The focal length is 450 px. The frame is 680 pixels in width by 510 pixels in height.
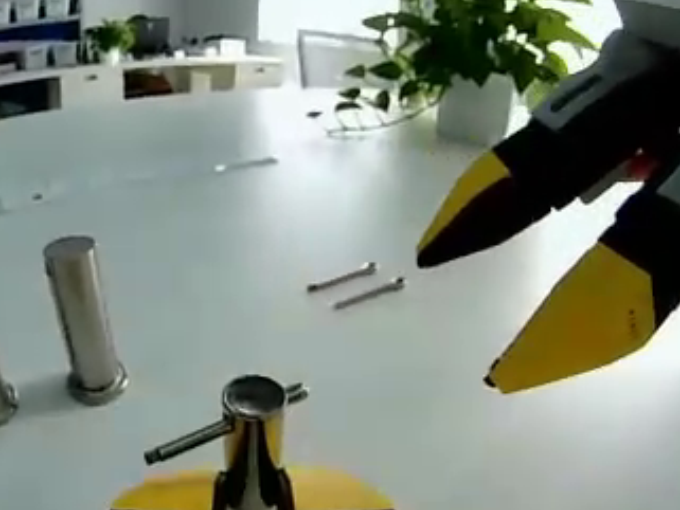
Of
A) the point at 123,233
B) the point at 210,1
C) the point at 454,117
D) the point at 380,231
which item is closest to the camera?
the point at 123,233

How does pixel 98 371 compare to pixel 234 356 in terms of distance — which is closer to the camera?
pixel 98 371

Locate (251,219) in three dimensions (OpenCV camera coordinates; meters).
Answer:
(-0.066, -0.027, 0.331)

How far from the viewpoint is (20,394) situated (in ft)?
0.469

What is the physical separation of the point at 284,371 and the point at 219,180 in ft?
0.867

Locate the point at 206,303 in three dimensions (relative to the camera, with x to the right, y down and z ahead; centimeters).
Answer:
(-6.9, 2.5, 22.6)

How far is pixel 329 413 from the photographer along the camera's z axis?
0.170 metres

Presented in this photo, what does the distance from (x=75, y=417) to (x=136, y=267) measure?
12.2 centimetres

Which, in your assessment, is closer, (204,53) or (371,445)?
(371,445)

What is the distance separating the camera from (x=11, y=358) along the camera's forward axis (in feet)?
0.524

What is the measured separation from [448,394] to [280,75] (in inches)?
136.51

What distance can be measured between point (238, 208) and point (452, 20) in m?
0.537

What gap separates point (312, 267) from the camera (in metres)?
0.276

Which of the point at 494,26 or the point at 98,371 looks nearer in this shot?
the point at 98,371

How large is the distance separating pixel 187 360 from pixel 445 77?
0.601 meters

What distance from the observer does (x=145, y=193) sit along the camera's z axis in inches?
14.18

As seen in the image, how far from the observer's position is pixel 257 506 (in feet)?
0.337

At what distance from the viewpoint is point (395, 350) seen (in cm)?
21.3

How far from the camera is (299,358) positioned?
0.648ft

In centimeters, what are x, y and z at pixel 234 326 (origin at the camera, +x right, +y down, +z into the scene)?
(-5.1, 3.5, 21.2)

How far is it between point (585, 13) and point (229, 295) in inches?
100.42

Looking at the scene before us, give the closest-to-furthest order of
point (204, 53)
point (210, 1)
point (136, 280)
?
point (136, 280) < point (204, 53) < point (210, 1)

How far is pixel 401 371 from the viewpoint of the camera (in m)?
0.199
